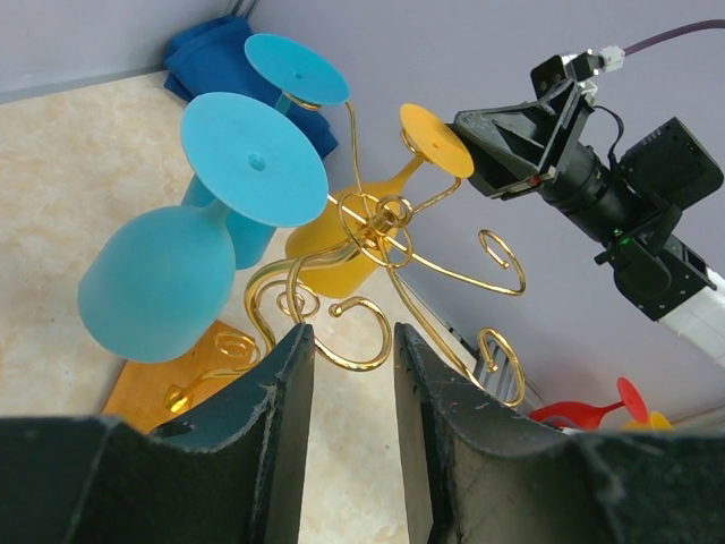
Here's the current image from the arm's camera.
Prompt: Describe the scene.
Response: A gold wire rack with curled arms holds blue and yellow stemmed glasses upside down over a beige marbled surface. A second robot arm with a black gripper reaches in from the right, touching or close to the yellow glass. A folded blue cloth lies at the back, and a red glass is at the lower right.

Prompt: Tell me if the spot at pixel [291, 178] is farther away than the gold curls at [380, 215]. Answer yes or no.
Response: No

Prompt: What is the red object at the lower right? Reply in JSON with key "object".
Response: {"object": "wine glass"}

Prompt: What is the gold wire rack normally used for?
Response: Holding stemmed glasses

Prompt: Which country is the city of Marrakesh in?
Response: Morocco

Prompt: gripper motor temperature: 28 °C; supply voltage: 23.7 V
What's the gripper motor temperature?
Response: The gripper motor temperature is 28 °C.

